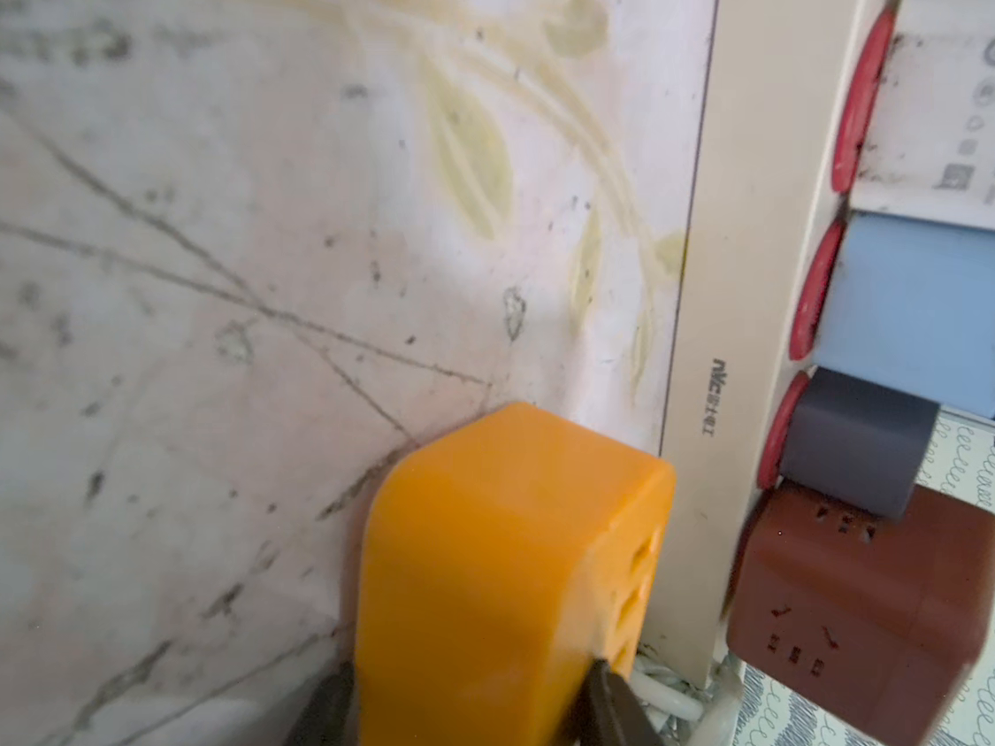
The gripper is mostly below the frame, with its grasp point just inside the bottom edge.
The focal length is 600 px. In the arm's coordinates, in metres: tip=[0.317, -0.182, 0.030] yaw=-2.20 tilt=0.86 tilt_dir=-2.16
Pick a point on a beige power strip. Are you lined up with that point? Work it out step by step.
Beige power strip: pixel (735, 226)
Spot straight below the gripper: (470, 709)
Error right in the picture ≈ 0.107 m
Error up in the picture ≈ 0.054 m
Picture right, in the arm's axes = (cos(yaw), sin(yaw)) = (cos(-2.20), sin(-2.20)) = (-0.589, -0.808)
Picture up, in the arm's axes = (-sin(yaw), cos(yaw)) = (0.808, -0.589)
Move = error right · picture right + error up · picture up = 0.107 · (-0.589, -0.808) + 0.054 · (0.808, -0.589) = (-0.019, -0.118) m
New position = tip + move = (0.317, -0.182) + (-0.019, -0.118) = (0.298, -0.300) m
Distance to move = √((-0.019)² + (-0.118)²) = 0.120 m
Lined up (within 0.02 m)? 0.120 ≥ 0.02, so no
